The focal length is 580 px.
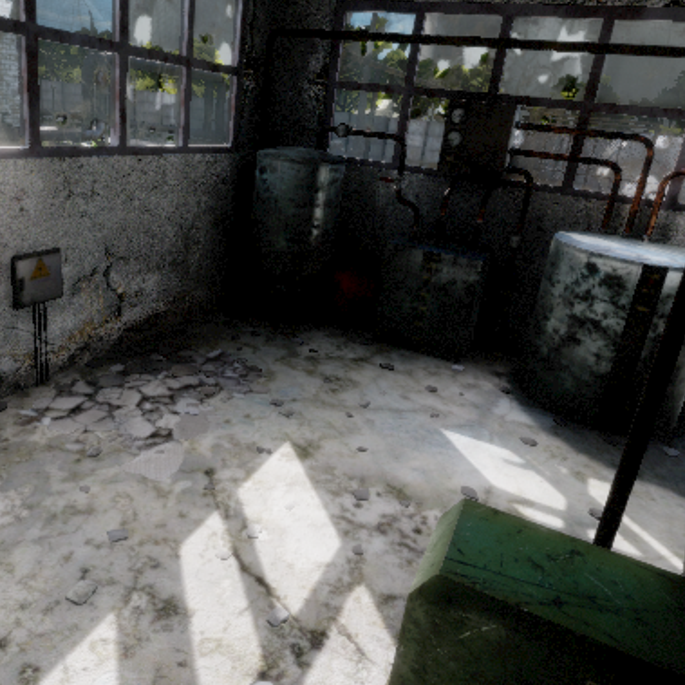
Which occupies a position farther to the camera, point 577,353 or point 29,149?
point 577,353

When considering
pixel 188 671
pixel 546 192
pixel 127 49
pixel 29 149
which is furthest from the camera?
pixel 546 192

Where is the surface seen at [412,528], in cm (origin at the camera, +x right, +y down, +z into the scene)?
(58, 162, 529)

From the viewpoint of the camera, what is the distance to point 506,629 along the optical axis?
2.86 meters

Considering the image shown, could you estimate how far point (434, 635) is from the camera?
3.03 m

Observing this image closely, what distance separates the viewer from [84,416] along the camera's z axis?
19.9 ft

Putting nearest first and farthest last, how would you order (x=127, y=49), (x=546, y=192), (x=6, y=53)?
1. (x=127, y=49)
2. (x=546, y=192)
3. (x=6, y=53)

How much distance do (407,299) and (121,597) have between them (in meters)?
6.04

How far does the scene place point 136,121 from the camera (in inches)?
1788

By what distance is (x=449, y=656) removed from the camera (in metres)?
3.03

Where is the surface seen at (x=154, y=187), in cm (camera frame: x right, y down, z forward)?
(-259, -213, 756)

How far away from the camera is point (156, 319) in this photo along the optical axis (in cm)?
839

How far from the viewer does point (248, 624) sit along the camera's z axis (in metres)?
4.06

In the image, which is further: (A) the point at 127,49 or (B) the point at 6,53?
(B) the point at 6,53

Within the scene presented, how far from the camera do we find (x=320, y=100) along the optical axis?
375 inches

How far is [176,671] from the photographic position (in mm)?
3646

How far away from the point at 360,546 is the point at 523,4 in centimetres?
759

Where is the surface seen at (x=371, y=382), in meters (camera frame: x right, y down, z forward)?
(0.34, 0.52, 7.96)

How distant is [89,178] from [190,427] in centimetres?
315

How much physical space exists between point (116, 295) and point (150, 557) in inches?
160

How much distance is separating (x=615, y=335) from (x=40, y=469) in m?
6.43

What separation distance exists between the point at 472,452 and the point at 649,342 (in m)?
2.50

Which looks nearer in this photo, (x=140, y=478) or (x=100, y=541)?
(x=100, y=541)
